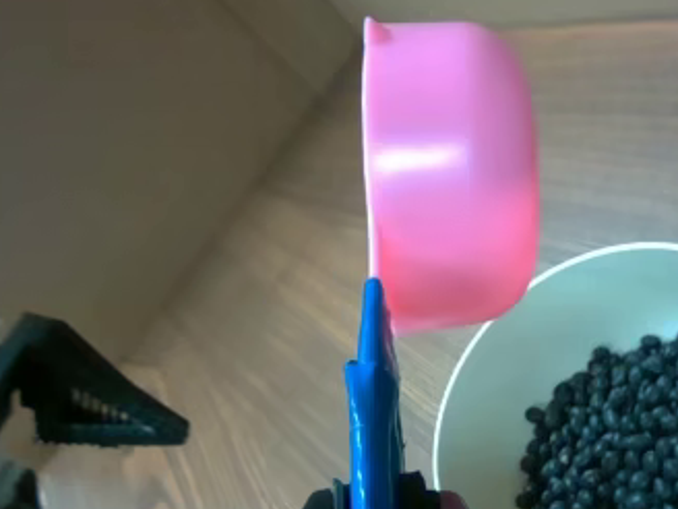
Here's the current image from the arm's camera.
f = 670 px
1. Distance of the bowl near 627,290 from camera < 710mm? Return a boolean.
true
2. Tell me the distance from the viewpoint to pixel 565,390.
347mm
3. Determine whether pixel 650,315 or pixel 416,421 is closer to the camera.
pixel 650,315
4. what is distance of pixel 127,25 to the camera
875mm
